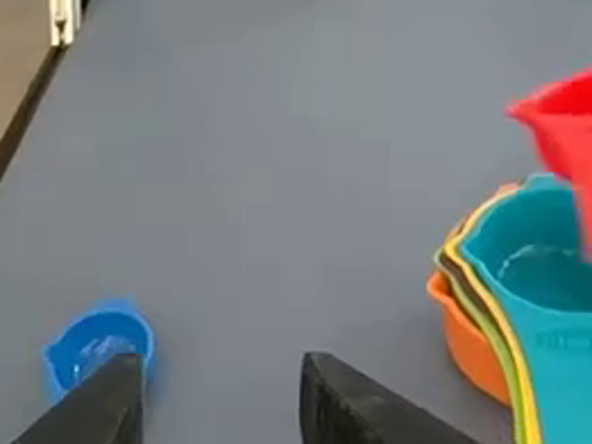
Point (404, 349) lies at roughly 37.4 centimeters from the camera.
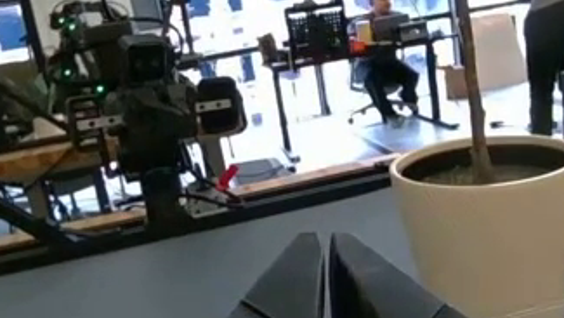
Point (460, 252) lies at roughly 40.9 centimeters from the camera.
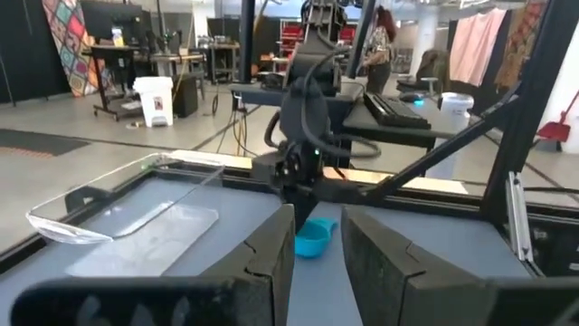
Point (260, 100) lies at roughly 102.6 centimeters from the camera.
